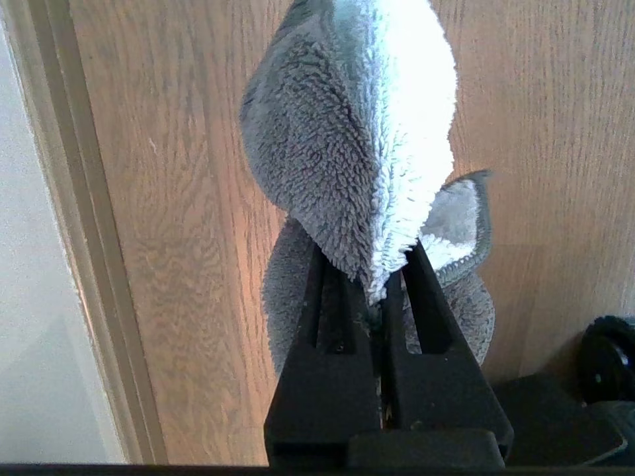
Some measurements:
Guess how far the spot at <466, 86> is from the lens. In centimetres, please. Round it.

Around 42 centimetres.

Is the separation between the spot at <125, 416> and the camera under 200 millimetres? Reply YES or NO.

NO.

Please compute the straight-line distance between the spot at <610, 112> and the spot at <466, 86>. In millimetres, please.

Around 147 millimetres.

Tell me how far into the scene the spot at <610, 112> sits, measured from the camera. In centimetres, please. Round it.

Around 42 centimetres.

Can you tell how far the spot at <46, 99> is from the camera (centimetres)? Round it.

Around 40 centimetres.

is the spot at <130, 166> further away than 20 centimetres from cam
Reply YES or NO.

YES.

